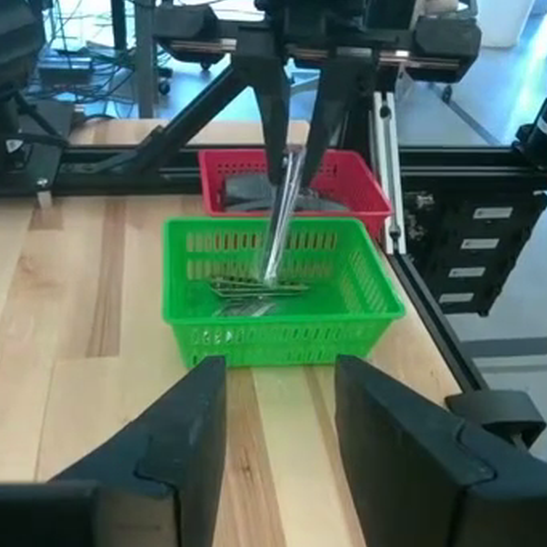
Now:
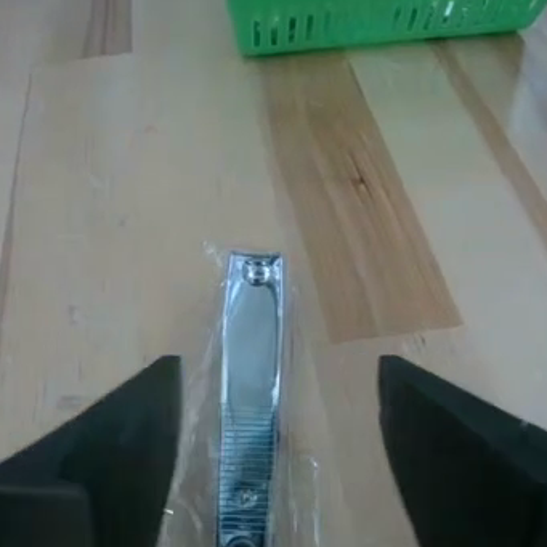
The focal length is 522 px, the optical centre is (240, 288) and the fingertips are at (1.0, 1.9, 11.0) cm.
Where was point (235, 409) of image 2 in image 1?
out of view
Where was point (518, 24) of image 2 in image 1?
[358, 354]
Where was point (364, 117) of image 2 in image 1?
[256, 421]
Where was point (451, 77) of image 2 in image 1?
[312, 392]
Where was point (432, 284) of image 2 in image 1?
out of view
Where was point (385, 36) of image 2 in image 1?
[274, 362]
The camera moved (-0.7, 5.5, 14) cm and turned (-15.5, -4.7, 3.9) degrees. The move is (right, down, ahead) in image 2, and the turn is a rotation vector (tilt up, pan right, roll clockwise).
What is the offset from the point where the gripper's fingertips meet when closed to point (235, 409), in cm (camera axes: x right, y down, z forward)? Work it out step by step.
Match in image 1: out of view, so can't triangulate
Estimated depth ~ 12.6 cm
Right of the camera = (x - centre x) * depth / focal length = (235 - 240) * 12.6 / 522 = -0.1 cm
Down from the camera = (y - centre y) * depth / focal length = (409 - 288) * 12.6 / 522 = 2.9 cm
From the fingertips = (right, down, depth) - fingertips = (-0.1, 2.9, 12.6) - (1.0, 1.9, 11.0) = (-1.1, 1.0, 1.6) cm
Is that point where the fingertips would close? maybe
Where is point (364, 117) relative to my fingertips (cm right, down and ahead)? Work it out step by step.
Match in image 1: (256, 421)
Lens distortion: small
Without the rotation = (256, 421) rotated by (15.5, 4.7, -3.9) degrees = (302, 275)
Shift in y = 275 - 117 = 158 px
Pixels from centre = 275 - 288 = -13 px
Depth = (focal length * move down - pixels from centre * move ahead) / shift = (522 * 5.5 - (-13) * 14) / 158 = (2871 - (-182)) / 158 = 3053 / 158 = 19.3 cm
Right of the camera = (x - centre x) * depth / focal length = (364 - 240) * 19.3 / 522 = 4.6 cm
Down from the camera = (y - centre y) * depth / focal length = (117 - 288) * 19.3 / 522 = -6.3 cm
From the fingertips = (right, down, depth) - fingertips = (4.6, -6.3, 19.3) - (1.0, 1.9, 11.0) = (3.6, -8.2, 8.3) cm
Is that point where the fingertips would close? no
